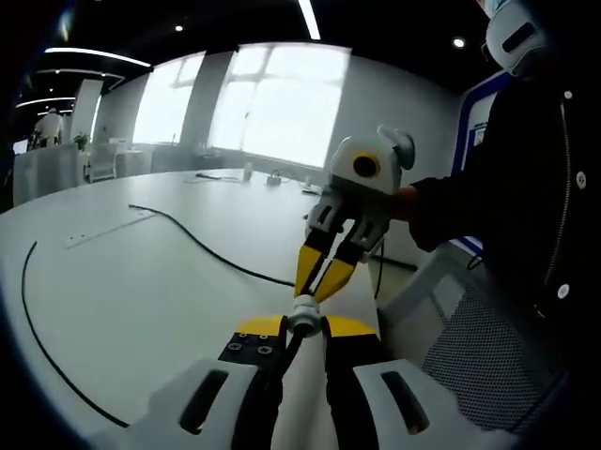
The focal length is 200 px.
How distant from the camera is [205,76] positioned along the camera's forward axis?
2208 mm

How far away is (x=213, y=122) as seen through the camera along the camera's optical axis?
7.983 ft

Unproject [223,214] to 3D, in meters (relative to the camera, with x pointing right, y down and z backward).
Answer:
(-0.252, -0.040, -0.581)

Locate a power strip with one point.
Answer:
(106,228)

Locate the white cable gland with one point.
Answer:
(302, 314)

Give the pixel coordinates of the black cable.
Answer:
(208, 248)

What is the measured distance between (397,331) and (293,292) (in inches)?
7.27

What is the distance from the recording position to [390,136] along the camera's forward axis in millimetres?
185

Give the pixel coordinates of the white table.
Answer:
(142, 310)

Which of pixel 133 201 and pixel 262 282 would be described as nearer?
pixel 262 282

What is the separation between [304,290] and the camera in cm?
16.9

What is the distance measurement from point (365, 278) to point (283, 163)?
87.81 inches

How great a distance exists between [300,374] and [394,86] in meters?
2.735

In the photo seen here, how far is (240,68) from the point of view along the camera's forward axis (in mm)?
2160

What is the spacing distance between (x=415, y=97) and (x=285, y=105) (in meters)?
1.681

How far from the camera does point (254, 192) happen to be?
38.85 inches

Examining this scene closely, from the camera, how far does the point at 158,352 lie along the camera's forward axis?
135 millimetres

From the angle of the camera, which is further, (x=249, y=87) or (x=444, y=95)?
(x=249, y=87)

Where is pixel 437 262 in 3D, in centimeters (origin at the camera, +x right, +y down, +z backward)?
(20.4, 5.4, -25.2)

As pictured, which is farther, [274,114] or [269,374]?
[274,114]

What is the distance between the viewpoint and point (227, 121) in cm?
243.9
